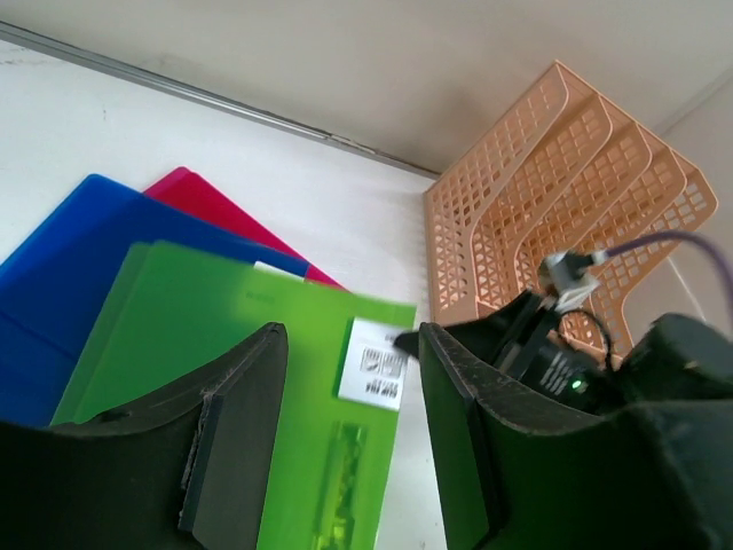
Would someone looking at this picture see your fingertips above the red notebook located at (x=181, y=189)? no
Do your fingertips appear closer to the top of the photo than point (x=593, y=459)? yes
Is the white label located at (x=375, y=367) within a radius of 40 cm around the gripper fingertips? yes
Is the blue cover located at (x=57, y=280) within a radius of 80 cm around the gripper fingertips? yes
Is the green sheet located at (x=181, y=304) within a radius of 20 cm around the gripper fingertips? no
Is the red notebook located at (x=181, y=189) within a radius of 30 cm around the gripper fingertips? no
